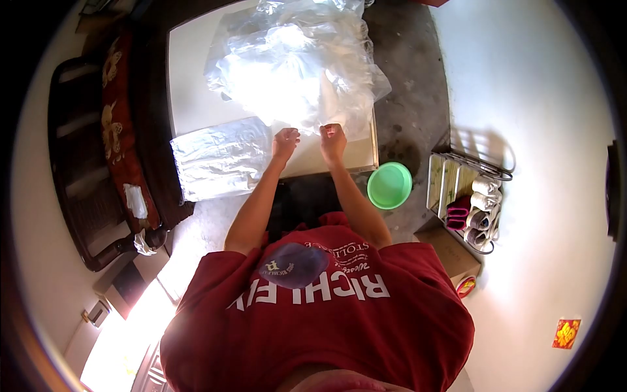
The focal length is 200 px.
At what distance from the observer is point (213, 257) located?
31.0 centimetres

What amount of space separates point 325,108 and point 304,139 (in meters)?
0.149

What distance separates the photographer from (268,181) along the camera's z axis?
0.451 metres

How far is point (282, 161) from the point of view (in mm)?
502

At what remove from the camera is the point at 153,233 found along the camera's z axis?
0.947m

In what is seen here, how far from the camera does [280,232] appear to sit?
0.462 meters

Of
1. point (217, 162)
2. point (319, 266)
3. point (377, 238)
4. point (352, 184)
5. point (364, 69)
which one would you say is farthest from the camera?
point (217, 162)

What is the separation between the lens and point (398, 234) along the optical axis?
60.75 inches

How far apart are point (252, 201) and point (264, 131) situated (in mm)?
360

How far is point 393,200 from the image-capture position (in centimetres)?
136.5

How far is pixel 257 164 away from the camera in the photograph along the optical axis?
0.719 metres

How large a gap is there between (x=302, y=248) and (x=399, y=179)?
1195 millimetres

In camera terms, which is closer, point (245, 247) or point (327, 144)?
point (245, 247)

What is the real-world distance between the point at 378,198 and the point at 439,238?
62.9 cm

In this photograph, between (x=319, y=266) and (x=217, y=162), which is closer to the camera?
(x=319, y=266)

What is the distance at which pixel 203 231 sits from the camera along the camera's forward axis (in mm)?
1419

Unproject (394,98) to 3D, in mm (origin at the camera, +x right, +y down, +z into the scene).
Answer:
(581, -673, 1250)

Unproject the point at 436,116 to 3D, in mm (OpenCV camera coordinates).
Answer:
(930, -571, 1234)

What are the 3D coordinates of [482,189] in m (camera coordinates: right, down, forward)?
(0.855, -0.013, 0.747)

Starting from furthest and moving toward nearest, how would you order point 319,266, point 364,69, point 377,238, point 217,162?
point 217,162, point 364,69, point 377,238, point 319,266

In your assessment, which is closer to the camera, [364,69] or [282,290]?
[282,290]

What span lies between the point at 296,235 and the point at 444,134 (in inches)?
57.62

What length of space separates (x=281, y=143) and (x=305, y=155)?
0.613ft
